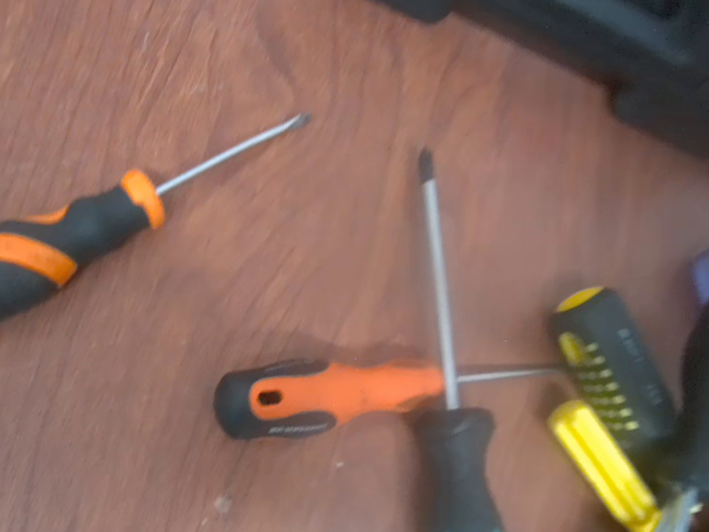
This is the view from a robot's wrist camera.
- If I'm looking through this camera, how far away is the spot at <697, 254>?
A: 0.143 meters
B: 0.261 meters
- B
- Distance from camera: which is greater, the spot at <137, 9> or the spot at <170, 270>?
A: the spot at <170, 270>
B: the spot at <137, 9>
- B
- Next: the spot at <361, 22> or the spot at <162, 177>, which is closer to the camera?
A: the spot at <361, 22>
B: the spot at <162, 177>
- B
